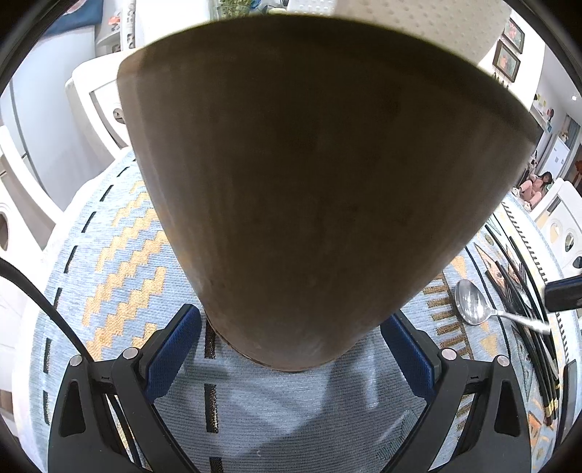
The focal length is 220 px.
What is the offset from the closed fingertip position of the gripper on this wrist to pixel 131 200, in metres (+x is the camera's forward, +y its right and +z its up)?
(0.042, -0.150, 0.078)

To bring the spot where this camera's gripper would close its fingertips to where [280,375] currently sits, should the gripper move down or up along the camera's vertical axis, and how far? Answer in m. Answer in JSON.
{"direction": "down", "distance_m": 0.033}

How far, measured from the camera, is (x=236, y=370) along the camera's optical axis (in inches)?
4.06

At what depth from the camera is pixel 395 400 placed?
0.317 ft

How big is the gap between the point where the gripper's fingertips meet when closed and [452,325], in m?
0.13

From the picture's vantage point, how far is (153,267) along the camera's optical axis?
0.445ft

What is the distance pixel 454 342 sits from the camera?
4.92 inches

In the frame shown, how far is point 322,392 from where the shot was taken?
101mm

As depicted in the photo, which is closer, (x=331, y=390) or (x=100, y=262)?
(x=331, y=390)

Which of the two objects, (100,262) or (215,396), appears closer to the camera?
(215,396)

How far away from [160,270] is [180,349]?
0.223 ft

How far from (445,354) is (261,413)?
88 mm

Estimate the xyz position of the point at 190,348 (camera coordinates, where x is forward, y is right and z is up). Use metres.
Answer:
(0.102, -0.052, -0.053)

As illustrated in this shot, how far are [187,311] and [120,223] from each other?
4.75 inches

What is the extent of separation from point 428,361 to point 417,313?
83 millimetres

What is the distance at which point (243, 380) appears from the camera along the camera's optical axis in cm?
10.0

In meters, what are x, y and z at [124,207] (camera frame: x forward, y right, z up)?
(0.166, -0.153, 0.035)

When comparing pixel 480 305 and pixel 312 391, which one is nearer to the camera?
pixel 312 391

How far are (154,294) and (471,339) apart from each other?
9.25 inches

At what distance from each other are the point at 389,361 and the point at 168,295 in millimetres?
140

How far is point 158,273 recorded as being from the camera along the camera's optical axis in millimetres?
134

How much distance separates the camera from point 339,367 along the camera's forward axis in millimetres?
111

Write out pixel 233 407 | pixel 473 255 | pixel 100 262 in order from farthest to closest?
pixel 473 255
pixel 100 262
pixel 233 407

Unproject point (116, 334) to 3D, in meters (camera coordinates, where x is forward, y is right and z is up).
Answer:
(0.103, -0.108, -0.055)

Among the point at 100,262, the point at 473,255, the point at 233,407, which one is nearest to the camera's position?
the point at 233,407

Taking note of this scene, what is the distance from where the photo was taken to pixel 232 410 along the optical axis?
0.291ft

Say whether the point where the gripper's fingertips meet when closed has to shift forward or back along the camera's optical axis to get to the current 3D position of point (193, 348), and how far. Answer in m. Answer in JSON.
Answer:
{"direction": "back", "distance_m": 0.026}
